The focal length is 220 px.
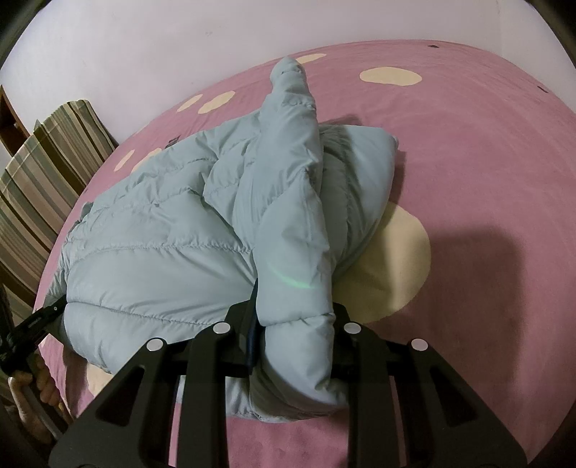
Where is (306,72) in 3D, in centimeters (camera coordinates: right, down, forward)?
(3.6, -36.1, 39.4)

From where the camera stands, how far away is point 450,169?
0.153 metres

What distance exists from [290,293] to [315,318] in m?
0.014

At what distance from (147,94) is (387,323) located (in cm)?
111.1

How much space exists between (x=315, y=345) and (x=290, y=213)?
2.12 inches

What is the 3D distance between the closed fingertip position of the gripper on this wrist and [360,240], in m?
0.055

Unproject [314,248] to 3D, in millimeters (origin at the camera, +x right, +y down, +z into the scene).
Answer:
(10, 4, 88)

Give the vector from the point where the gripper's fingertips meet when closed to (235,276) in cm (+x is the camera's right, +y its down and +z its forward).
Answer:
(-3.5, -1.4, 0.6)

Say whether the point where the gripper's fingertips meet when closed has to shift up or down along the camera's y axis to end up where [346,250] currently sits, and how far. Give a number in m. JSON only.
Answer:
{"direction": "up", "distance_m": 0.030}

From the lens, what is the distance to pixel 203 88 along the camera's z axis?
687mm

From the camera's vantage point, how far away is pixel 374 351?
68 mm

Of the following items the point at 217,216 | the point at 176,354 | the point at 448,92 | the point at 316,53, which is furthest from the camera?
the point at 316,53

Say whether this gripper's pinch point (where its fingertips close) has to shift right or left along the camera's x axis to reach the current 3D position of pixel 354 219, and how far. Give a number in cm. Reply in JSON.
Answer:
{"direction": "right", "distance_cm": 3.7}

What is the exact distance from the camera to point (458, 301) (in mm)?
104

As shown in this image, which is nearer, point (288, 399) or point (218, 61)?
point (288, 399)

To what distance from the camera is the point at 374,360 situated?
6.3cm

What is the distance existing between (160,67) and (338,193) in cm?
95.3

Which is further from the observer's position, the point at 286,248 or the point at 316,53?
the point at 316,53

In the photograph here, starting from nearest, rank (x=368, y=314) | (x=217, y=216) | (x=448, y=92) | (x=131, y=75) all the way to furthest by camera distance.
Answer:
1. (x=368, y=314)
2. (x=217, y=216)
3. (x=448, y=92)
4. (x=131, y=75)

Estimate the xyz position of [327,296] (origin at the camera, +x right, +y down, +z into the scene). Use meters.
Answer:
(0.014, 0.021, 0.081)

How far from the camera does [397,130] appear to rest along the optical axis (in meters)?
0.199

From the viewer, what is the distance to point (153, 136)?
0.546 metres

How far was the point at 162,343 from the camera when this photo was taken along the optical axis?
0.222 feet

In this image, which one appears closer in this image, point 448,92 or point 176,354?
point 176,354

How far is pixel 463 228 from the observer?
0.125m

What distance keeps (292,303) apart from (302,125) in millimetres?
96

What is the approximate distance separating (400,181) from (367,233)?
0.217 feet
